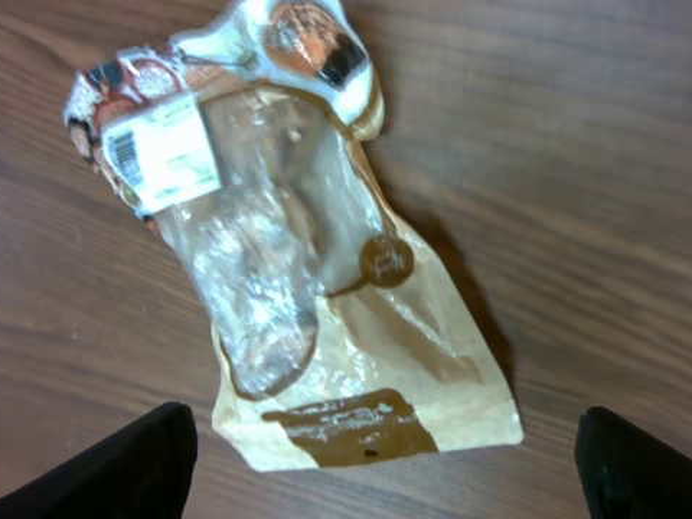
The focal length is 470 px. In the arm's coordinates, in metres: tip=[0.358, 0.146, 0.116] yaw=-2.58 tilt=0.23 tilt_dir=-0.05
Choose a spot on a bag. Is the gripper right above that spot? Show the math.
Bag: pixel (222, 120)
Going straight down, the gripper lands at: (438, 266)
Error right in the picture ≈ -0.088 m
Error up in the picture ≈ 0.059 m
Picture right, in the arm's axes = (cos(yaw), sin(yaw)) = (cos(-2.58), sin(-2.58)) = (-0.846, -0.533)
Picture up, in the arm's axes = (-sin(yaw), cos(yaw)) = (0.533, -0.846)
Move = error right * picture right + error up * picture up = -0.088 * (-0.846, -0.533) + 0.059 * (0.533, -0.846) = (0.106, -0.003) m
Goal = tip + move = (0.358, 0.146) + (0.106, -0.003) = (0.464, 0.143) m
Length of the move = sqrt(0.106^2 + (-0.003)^2) = 0.106 m
Lined up (within 0.02 m)? 0.106 >= 0.02, so no
